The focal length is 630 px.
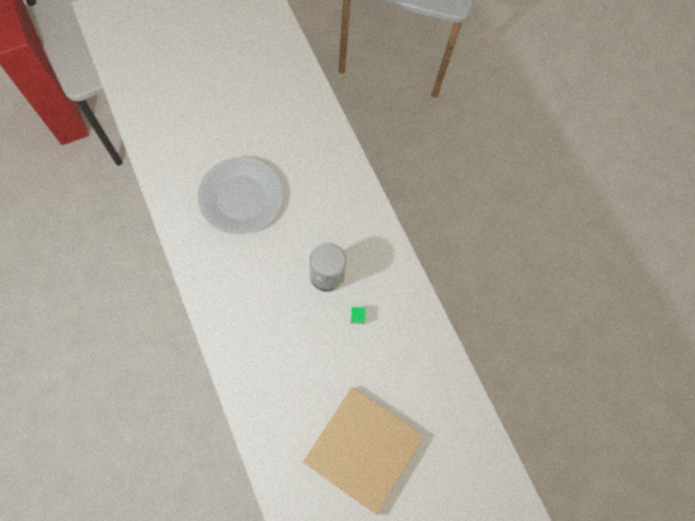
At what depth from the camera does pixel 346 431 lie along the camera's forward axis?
1.22 meters

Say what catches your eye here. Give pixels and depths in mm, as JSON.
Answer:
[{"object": "can", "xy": [327, 267], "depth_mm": 1231}, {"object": "box", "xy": [364, 449], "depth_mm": 1207}, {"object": "plate", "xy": [240, 195], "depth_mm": 1387}]

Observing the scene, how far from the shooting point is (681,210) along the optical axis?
93.33 inches

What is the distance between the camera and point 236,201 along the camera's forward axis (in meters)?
1.38

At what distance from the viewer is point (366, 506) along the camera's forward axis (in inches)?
46.22

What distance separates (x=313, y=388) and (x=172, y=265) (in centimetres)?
40.0

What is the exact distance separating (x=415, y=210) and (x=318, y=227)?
99.7 centimetres

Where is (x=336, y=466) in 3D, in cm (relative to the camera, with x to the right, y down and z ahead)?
(-2.2, 39.2, 119.4)

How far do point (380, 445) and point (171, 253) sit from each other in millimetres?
594

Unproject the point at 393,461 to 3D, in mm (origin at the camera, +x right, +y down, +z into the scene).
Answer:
(87, 385, 1203)

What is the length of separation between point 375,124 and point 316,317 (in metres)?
1.30

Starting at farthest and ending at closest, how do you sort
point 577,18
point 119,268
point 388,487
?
point 577,18 > point 119,268 > point 388,487

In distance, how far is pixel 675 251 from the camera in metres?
2.32

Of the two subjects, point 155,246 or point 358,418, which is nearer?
point 358,418

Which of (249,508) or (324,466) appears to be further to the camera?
(249,508)

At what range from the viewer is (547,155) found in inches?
95.15

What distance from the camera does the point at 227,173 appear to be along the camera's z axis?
55.00 inches

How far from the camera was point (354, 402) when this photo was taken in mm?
1235
